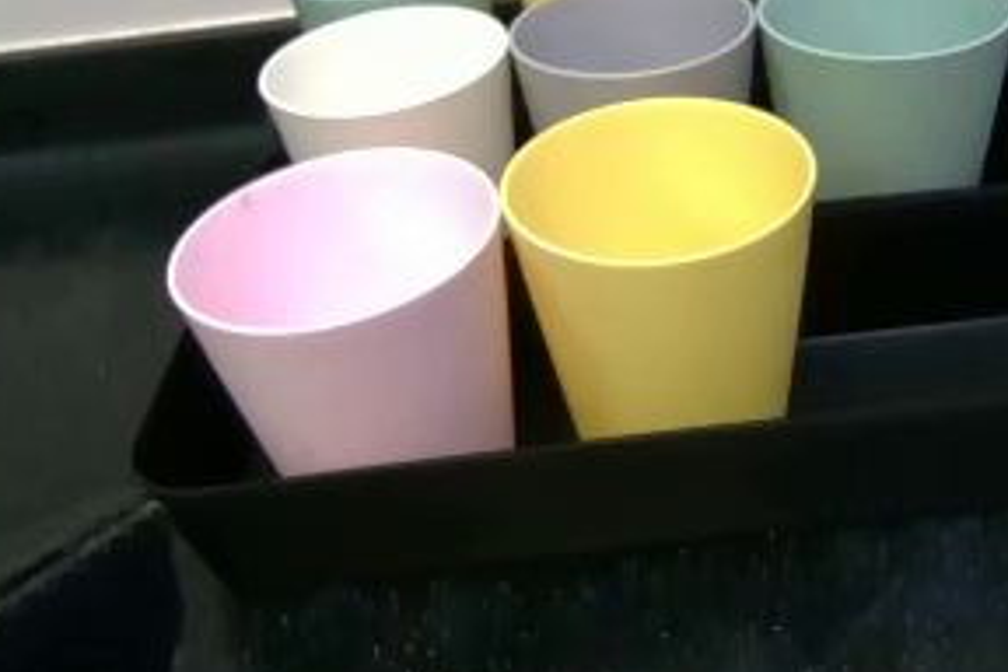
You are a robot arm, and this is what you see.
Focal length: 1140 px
If a pan meant to centre the black tray @ (1002, 351) went the wrong way, which edge of the view would the black tray @ (1002, 351) drift toward, left or right? right
A card covers exactly one half of the image, right or left. Which half must it be if the yellow cup @ (659, 190) is hidden? right
